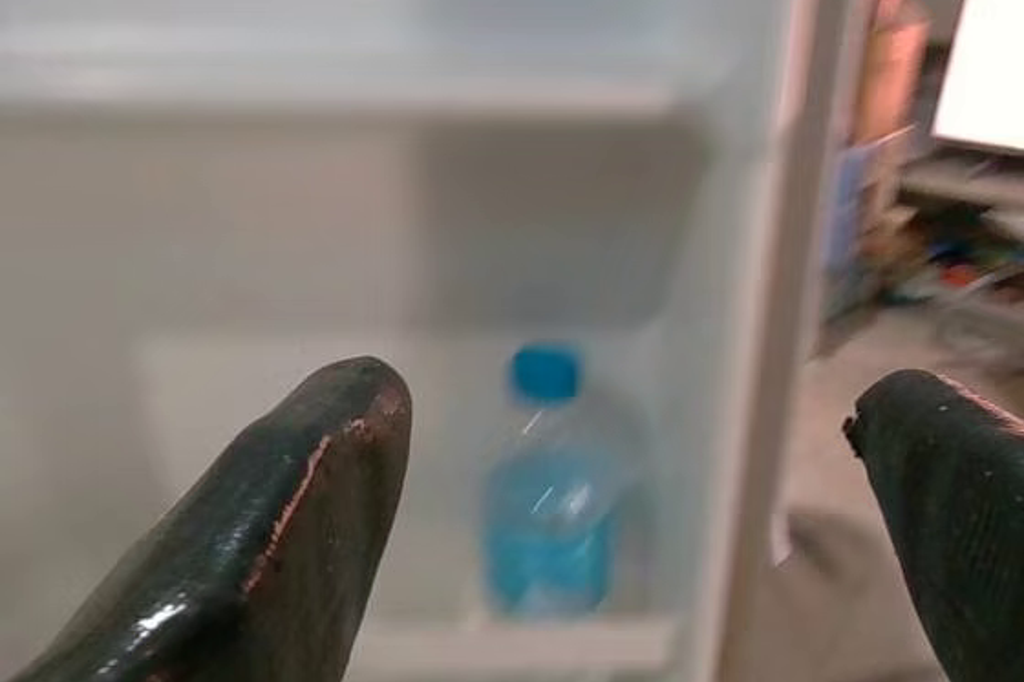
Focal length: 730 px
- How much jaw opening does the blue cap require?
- 2.8 cm
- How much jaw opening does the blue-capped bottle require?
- 6.3 cm
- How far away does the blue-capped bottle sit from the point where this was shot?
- 32.4 cm
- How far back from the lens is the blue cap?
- 30.3 cm
